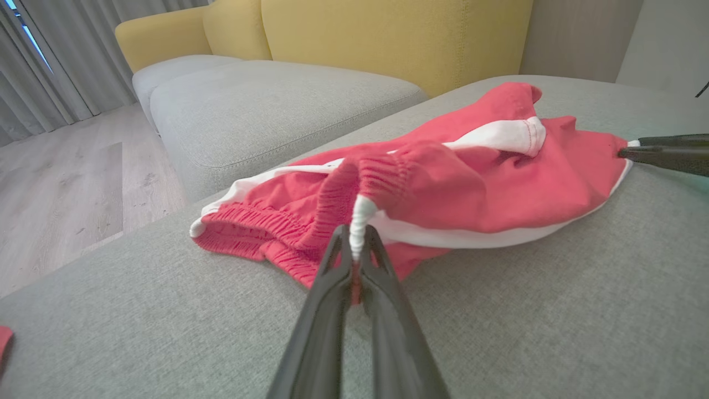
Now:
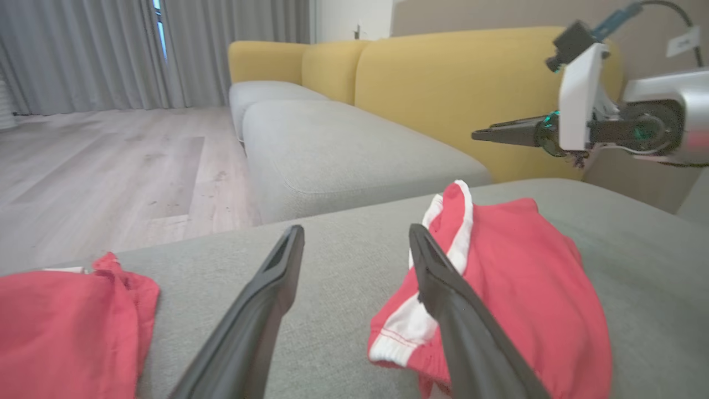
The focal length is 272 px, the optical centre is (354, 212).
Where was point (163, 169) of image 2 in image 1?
[82, 191]
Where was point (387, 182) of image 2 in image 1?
[313, 129]
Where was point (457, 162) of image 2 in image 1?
[387, 88]
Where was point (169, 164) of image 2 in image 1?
[89, 183]
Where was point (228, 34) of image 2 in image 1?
[112, 19]
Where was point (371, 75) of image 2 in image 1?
[278, 20]
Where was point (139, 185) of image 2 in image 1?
[60, 216]
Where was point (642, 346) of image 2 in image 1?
[610, 225]
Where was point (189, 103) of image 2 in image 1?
[96, 110]
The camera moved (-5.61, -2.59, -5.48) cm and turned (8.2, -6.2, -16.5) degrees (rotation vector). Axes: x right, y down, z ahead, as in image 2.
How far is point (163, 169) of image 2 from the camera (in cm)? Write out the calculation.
In image 1: (82, 191)
Lens distortion: too large to triangulate
Depth ~ 139.6 cm
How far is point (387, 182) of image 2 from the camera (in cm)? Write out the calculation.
In image 1: (313, 129)
Lens distortion: small
Without the rotation = (313, 129) rotated by (-8.2, 6.2, 16.5) degrees = (362, 166)
Disparity in x = 362 - 387 = -25 px
Pixels from centre = 362 - 354 = 8 px
Depth = (focal length * move right - pixels from centre * move ahead) / disparity = (272 * (-5.61) - 8 * (-5.48)) / (-25) = (-1525.92 - (-43.84)) / (-25) = -1482.08 / (-25) = 59.3 cm
